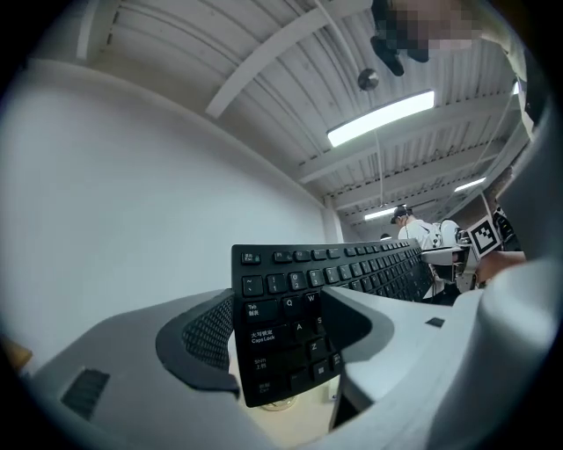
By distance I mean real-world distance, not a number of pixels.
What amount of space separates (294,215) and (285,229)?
0.376 meters

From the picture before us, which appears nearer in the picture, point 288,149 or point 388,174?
point 288,149

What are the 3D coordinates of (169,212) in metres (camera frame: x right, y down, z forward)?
(-0.759, -0.079, 0.758)

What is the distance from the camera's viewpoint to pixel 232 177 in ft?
4.149

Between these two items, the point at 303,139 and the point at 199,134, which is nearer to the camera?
the point at 199,134

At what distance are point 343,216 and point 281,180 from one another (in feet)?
11.717

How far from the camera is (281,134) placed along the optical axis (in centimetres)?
166.9

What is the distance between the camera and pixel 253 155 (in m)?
1.514

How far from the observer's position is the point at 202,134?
41.14 inches

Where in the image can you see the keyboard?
(352,268)

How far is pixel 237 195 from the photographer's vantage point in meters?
1.276

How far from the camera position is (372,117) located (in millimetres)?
832

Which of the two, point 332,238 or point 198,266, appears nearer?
point 198,266

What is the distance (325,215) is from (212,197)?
2.804 metres

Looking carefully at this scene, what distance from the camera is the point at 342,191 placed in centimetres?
320.3

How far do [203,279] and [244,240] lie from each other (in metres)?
0.513

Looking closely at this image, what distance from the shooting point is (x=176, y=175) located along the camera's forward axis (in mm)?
824

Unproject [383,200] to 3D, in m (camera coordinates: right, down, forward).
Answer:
(3.470, -0.761, 3.704)
